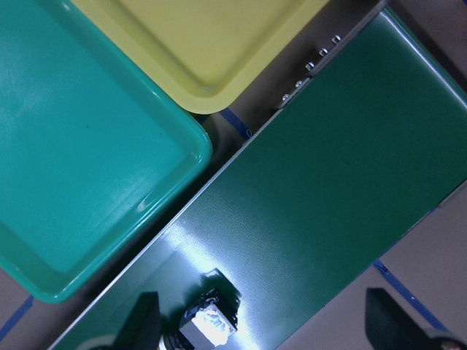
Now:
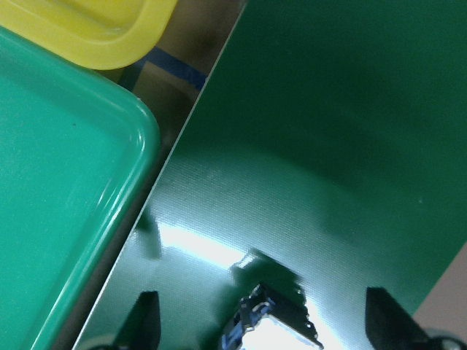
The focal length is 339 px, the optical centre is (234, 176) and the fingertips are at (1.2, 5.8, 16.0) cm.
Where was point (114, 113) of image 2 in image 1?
[188, 134]
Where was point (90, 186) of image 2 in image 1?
[158, 173]
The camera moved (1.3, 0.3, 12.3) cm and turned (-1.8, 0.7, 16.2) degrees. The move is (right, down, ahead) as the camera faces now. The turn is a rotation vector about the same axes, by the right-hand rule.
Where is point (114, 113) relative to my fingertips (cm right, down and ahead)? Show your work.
In image 1: (188, 134)
Lens distortion: small
Without the rotation = (188, 134) rotated by (1.8, -0.7, -16.2) degrees = (172, 138)
Shift in x = 172 - 114 = 58 px
Pixels from centre = 172 - 234 = -62 px
Depth = (focal length * move right - pixels from centre * move ahead) / shift = (339 * 1.3 - (-62) * 12.3) / 58 = (440.7 - (-762.6)) / 58 = 1203.3 / 58 = 20.7 cm
Right of the camera = (x - centre x) * depth / focal length = (114 - 234) * 20.7 / 339 = -7.3 cm
Down from the camera = (y - centre y) * depth / focal length = (113 - 176) * 20.7 / 339 = -3.8 cm
Offset = (right, down, depth) - fingertips = (-7.3, -3.8, 20.7) - (1.2, 5.8, 16.0) = (-8.5, -9.6, 4.7) cm
Between the fingers? no
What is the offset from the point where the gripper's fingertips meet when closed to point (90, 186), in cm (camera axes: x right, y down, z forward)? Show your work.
In image 1: (158, 173)
Lens distortion: small
Without the rotation = (158, 173) rotated by (1.8, -0.7, -16.2) degrees = (154, 184)
Shift in x = 154 - 90 = 64 px
Pixels from centre = 154 - 234 = -80 px
Depth = (focal length * move right - pixels from centre * move ahead) / shift = (339 * 1.3 - (-80) * 12.3) / 64 = (440.7 - (-984)) / 64 = 1424.7 / 64 = 22.3 cm
Right of the camera = (x - centre x) * depth / focal length = (90 - 234) * 22.3 / 339 = -9.5 cm
Down from the camera = (y - centre y) * depth / focal length = (186 - 176) * 22.3 / 339 = 0.7 cm
Offset = (right, down, depth) - fingertips = (-9.5, 0.7, 22.3) - (1.2, 5.8, 16.0) = (-10.7, -5.1, 6.3) cm
Between the fingers? no
